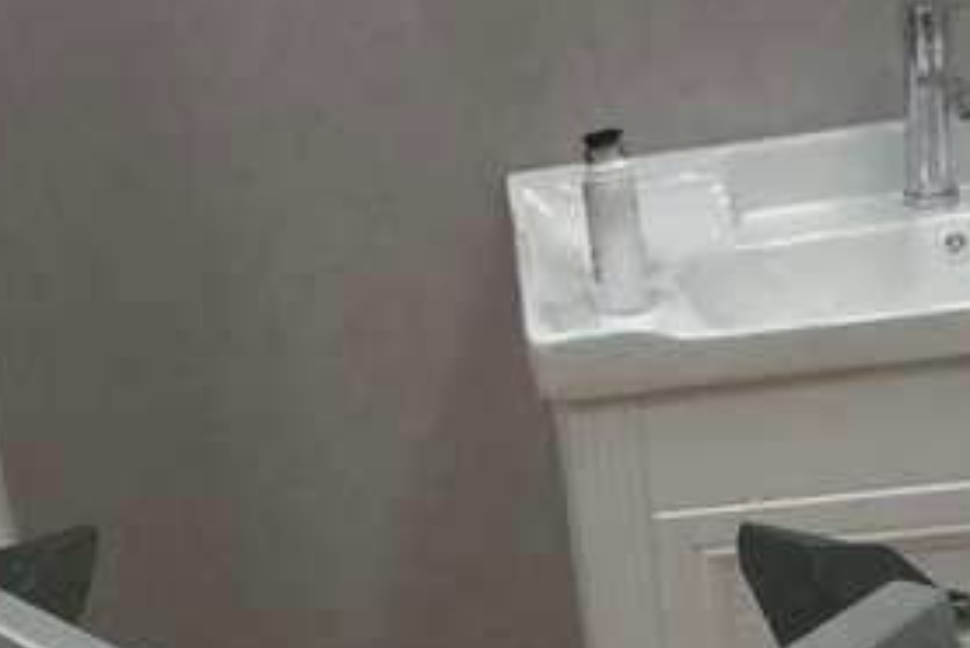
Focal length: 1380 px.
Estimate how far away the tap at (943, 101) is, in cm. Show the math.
Actual size ≈ 19.2 cm
Opposite edges: (943, 1), (943, 204)
Size in pixels = 204 - 1 = 203 px
Depth = focal length · actual size / size in pixels = 1380 · 19.2 / 203 = 130.5 cm
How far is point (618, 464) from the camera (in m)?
0.981
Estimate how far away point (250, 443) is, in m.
1.507
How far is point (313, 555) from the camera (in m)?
1.535
